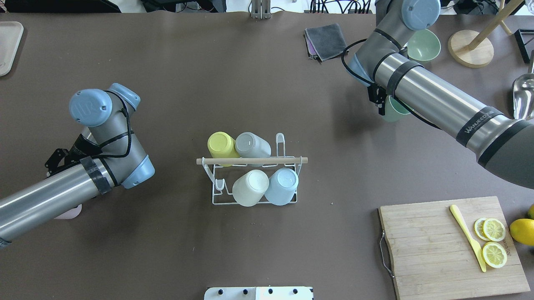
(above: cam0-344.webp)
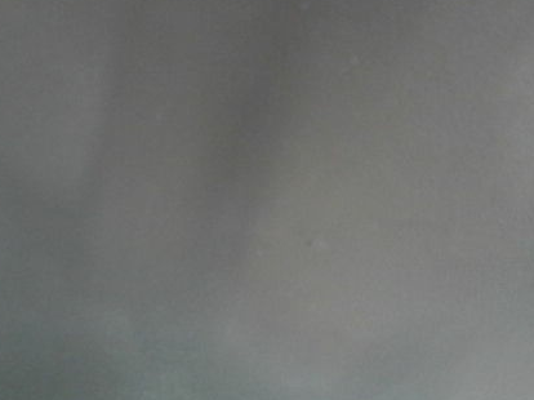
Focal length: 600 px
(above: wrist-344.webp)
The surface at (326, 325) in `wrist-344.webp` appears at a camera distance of 5.9 in.
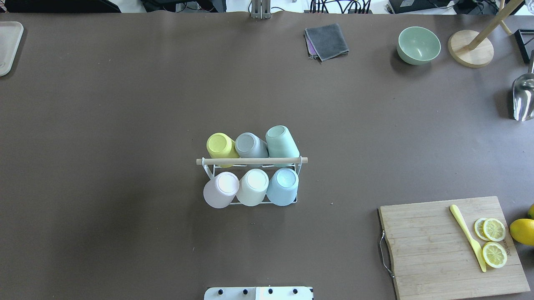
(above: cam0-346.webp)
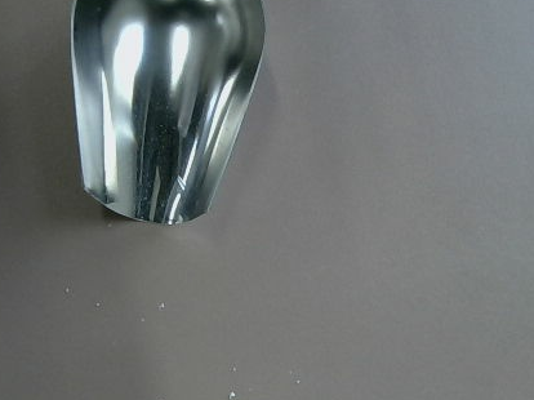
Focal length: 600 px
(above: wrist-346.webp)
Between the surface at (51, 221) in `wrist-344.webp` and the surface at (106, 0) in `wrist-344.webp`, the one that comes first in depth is the surface at (106, 0) in `wrist-344.webp`.
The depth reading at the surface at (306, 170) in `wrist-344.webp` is 4.7 in.
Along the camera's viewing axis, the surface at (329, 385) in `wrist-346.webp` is 13.0 in out.
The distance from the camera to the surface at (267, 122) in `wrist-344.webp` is 4.4 in.
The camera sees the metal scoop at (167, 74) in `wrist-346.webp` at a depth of 12.3 in.
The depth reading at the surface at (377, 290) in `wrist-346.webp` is 13.2 in.
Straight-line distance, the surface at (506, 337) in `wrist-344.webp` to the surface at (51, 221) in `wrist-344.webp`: 4.5 in.
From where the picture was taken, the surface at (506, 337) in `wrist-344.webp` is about 6.0 in away.
